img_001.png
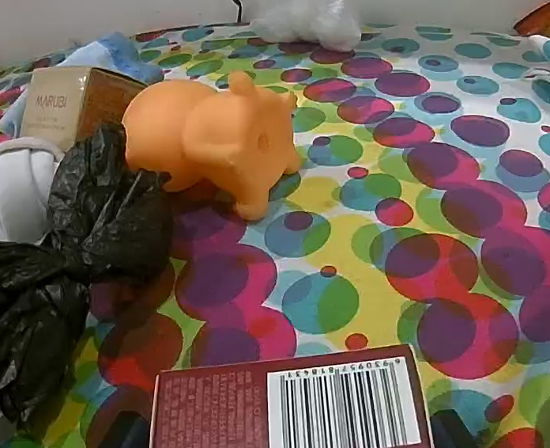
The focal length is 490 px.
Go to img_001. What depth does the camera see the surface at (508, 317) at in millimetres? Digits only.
138
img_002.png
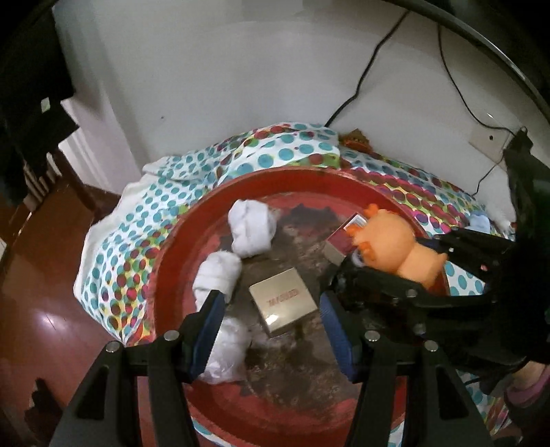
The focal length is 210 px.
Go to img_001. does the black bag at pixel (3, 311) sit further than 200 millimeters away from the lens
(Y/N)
N.
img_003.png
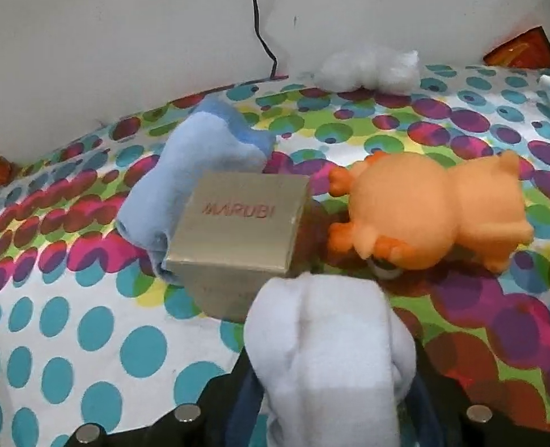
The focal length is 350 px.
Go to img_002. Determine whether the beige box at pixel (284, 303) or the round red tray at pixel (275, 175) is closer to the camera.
beige box
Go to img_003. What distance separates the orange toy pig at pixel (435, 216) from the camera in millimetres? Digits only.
115
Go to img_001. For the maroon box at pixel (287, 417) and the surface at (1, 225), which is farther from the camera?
surface at (1, 225)
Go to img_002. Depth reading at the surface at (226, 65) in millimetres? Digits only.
318
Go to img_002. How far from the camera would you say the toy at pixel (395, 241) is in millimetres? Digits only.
126
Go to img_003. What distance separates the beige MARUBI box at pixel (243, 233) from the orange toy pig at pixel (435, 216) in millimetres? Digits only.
68
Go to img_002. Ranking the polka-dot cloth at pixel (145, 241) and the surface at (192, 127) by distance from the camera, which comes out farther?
surface at (192, 127)
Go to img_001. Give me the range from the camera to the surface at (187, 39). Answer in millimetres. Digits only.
351
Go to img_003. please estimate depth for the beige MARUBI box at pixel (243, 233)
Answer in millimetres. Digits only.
116
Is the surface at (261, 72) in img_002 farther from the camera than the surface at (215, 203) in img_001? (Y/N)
Y.
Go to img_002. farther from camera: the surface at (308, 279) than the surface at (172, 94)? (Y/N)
N.
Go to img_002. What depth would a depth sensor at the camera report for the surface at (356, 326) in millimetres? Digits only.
80
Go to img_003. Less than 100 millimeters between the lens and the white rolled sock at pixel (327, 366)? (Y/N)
Y.
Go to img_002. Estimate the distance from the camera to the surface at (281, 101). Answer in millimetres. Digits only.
360
